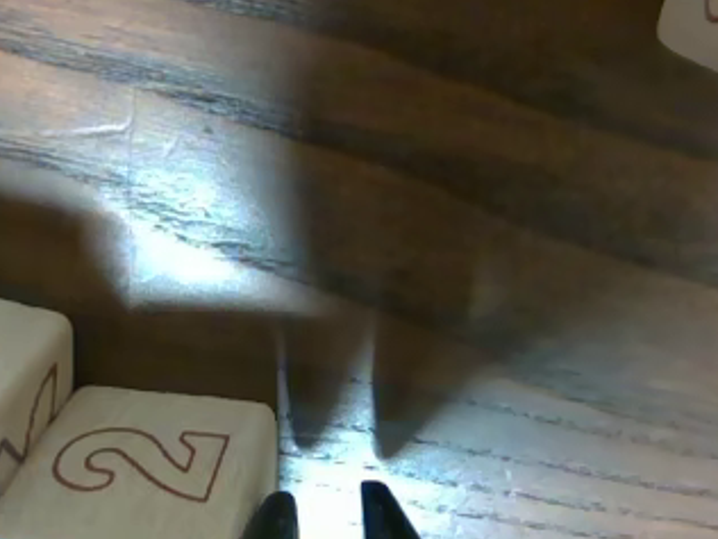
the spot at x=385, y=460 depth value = 10cm
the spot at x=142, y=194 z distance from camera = 9cm
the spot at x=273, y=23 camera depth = 8cm
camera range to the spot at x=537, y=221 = 9cm
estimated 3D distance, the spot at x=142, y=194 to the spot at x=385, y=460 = 5cm
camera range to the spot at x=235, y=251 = 9cm
